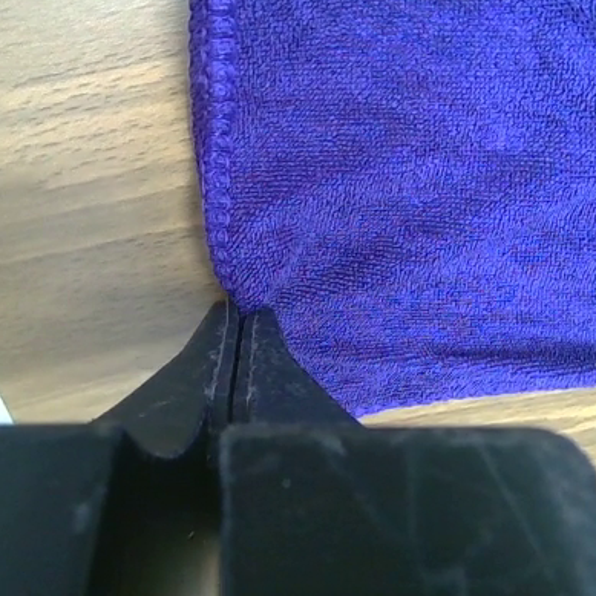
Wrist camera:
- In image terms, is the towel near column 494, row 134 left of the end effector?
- Nope
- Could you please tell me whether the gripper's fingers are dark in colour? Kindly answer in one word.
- Yes
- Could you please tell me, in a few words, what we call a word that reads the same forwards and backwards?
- A palindrome
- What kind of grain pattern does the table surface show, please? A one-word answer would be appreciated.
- Wood
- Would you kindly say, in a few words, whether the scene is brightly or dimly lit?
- Fairly brightly lit
